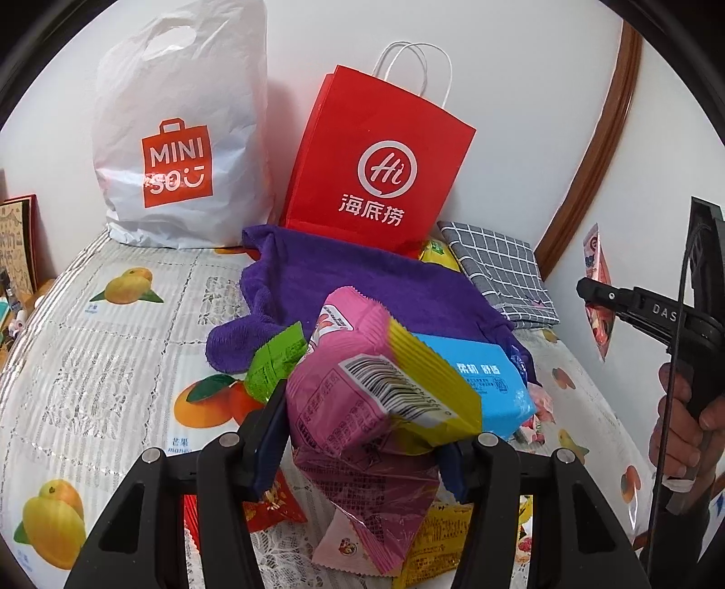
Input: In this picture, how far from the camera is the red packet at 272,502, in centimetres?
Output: 11.6 cm.
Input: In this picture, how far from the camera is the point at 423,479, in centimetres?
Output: 8.8 cm.
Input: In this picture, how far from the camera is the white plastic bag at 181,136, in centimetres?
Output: 21.0 cm.
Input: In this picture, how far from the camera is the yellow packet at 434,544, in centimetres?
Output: 11.1 cm.
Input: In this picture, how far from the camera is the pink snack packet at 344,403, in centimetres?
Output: 7.8 cm.
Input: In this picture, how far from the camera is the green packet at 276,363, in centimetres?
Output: 16.8 cm.
